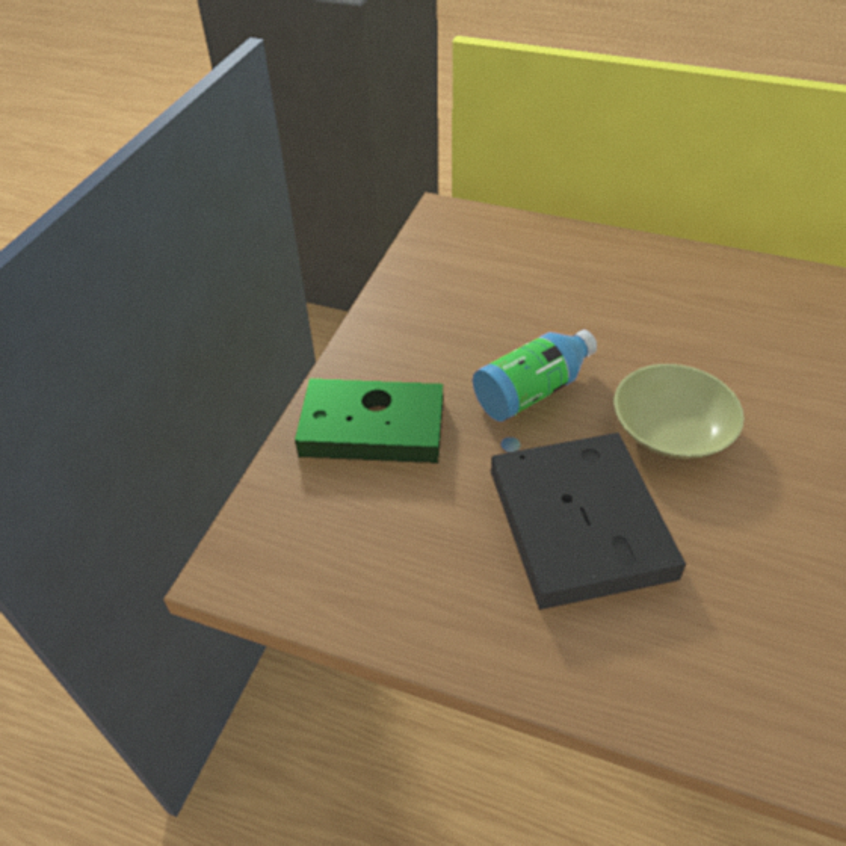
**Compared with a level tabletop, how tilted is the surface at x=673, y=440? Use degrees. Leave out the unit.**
0

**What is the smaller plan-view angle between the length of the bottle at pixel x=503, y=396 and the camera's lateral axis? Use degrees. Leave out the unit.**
36

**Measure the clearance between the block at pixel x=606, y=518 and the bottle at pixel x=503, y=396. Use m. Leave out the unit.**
0.051

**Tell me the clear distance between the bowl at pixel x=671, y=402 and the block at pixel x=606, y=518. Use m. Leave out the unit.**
0.008

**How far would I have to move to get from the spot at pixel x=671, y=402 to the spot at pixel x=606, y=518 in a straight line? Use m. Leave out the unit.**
0.206

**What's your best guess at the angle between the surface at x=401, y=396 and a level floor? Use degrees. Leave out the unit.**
1

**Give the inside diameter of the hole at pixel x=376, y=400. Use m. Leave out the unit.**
0.034

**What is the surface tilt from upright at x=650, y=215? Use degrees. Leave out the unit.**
0

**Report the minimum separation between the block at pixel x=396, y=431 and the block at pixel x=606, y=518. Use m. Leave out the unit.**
0.056

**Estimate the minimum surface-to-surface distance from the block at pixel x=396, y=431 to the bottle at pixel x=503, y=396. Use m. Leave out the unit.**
0.032

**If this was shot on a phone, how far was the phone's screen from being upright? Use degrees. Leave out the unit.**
48

